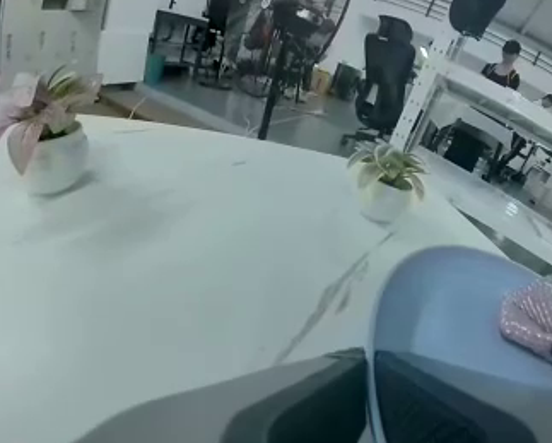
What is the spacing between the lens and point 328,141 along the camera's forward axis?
2232 mm

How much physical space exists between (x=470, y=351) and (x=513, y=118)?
0.891m

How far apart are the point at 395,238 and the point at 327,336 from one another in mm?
139

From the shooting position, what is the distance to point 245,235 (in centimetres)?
19.6

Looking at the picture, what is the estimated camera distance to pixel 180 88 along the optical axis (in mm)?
2692

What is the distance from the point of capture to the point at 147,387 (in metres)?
0.100

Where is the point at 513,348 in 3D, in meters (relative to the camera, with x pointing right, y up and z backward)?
(0.156, -0.091, -0.115)

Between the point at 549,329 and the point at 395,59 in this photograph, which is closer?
the point at 549,329

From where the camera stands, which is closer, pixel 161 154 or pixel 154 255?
pixel 154 255

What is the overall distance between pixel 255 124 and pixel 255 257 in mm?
2177

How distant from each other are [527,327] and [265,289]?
0.182 m

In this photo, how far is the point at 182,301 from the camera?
0.140 metres

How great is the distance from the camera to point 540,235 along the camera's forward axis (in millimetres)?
599

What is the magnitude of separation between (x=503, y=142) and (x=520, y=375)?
2168mm

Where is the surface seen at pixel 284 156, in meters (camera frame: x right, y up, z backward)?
(0.009, 0.085, -0.339)

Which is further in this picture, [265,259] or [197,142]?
[197,142]

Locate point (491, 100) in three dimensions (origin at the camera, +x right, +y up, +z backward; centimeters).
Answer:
(61.3, 38.8, -55.0)

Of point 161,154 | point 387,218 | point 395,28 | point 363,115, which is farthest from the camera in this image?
point 363,115

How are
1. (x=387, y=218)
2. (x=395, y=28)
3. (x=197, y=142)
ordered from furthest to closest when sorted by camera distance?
(x=395, y=28)
(x=197, y=142)
(x=387, y=218)

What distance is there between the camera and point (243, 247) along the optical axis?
0.184 meters

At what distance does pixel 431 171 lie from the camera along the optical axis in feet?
2.816

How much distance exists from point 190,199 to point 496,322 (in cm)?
25.8

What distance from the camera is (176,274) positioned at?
0.509 ft
